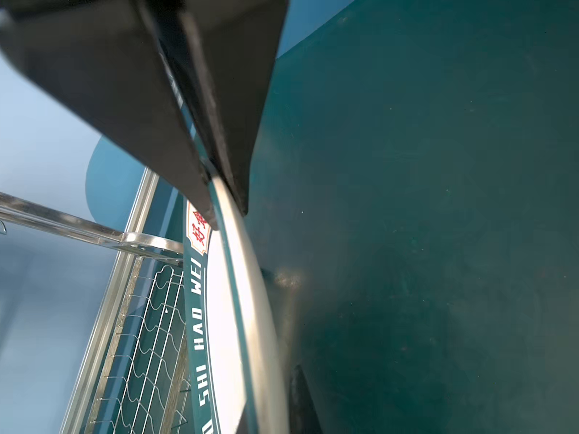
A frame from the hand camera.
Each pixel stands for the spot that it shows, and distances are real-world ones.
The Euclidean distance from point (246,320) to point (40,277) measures 0.59 metres.
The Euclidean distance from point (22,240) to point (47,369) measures 0.24 metres.
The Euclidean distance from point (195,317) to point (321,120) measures 0.28 metres.
